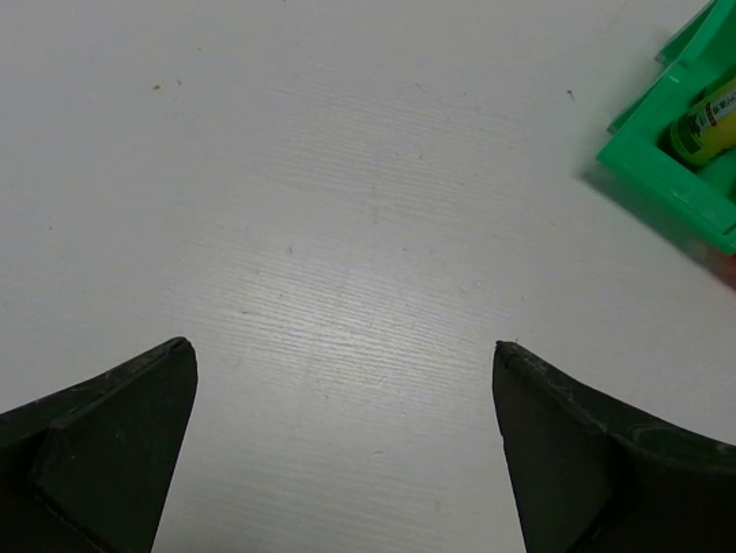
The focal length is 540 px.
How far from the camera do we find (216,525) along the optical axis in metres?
0.31

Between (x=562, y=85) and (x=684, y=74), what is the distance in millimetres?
97

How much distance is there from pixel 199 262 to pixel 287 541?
0.18 metres

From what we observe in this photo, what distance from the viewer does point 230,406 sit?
0.33 m

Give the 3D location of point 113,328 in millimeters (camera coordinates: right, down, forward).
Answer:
(-159, 33, 329)

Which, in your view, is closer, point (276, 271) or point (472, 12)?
point (276, 271)

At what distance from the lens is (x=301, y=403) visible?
33.4cm

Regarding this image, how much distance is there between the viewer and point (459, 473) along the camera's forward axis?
33.7 centimetres

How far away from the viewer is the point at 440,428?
0.34m

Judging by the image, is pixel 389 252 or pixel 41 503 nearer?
pixel 41 503

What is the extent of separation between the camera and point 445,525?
1.073 feet

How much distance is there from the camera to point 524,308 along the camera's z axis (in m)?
0.38

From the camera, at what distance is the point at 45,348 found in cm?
32.0

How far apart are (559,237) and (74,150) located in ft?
1.13

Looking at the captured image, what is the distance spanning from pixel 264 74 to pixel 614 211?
28.2cm

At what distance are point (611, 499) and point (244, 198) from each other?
32.5 centimetres

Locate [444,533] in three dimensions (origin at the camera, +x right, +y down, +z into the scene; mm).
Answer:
(47, 159, 325)

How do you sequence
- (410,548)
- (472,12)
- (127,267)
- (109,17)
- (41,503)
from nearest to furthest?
(41,503), (410,548), (127,267), (109,17), (472,12)

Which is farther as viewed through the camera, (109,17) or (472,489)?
(109,17)

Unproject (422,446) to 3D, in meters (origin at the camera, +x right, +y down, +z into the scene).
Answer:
(0.035, 0.108, 0.338)

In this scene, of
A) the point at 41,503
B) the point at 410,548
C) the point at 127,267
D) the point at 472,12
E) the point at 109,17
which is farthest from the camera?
the point at 472,12

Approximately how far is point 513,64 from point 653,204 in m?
0.15

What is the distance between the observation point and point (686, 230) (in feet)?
1.35
